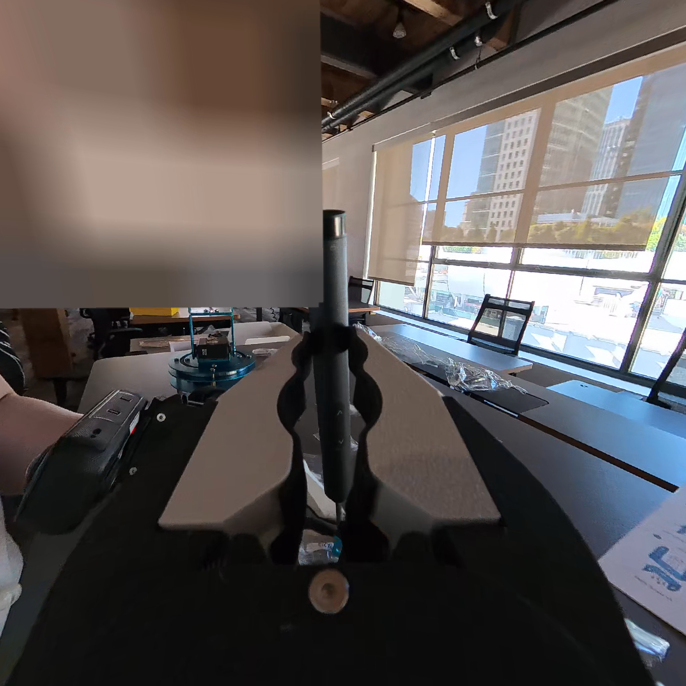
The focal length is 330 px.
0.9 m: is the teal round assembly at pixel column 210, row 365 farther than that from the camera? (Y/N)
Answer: N.
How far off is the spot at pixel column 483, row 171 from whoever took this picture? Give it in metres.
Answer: 3.94 m.
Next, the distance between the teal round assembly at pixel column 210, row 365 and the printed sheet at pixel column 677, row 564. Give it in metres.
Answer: 0.51 m.
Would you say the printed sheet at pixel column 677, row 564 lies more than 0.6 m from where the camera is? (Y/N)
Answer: N.
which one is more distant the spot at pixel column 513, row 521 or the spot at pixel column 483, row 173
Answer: The spot at pixel column 483, row 173.
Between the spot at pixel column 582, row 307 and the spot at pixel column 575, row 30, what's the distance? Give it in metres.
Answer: 2.24 m.
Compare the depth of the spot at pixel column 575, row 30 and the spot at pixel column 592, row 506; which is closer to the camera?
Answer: The spot at pixel column 592, row 506.
